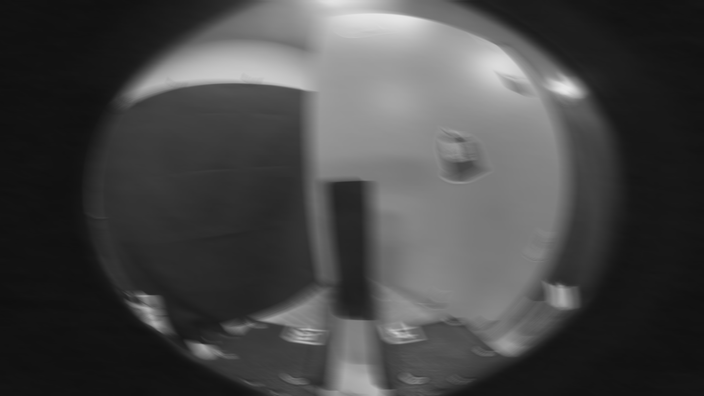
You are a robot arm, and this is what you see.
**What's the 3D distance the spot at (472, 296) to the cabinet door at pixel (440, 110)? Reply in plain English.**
Somewhere around 226 mm.

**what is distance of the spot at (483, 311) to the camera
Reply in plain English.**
145 mm from the camera.

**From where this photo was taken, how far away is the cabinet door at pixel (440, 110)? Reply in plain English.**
Around 133 mm.

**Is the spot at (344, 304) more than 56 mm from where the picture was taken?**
yes

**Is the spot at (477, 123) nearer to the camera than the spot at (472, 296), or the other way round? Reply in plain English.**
The spot at (477, 123) is closer.

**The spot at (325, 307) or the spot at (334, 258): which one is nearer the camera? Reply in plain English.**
It looks like the spot at (325, 307) is nearer.

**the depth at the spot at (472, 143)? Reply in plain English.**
131 mm or so.

